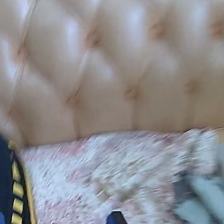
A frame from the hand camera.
1. what is distance between the point at 26,35 and the tufted headboard seen at 77,17
4.4 inches
2. I want to know how far the point at 26,35 is from the camera.
18.3 inches
3. In this picture, how far from the camera is the point at 182,119?
22.9 inches
4. How far is the tufted headboard seen at 77,17 from where the picture was taken?
17.9 inches
5. what depth is the point at 166,223 at
15.1 inches
6. Depth of the point at 91,157 from the viewer?
20.9 inches
7. 40 inches — is the point at 214,60 closer than that to the camera?
yes
8. How far into the scene is the point at 142,143, counting from the camera?
22.2 inches
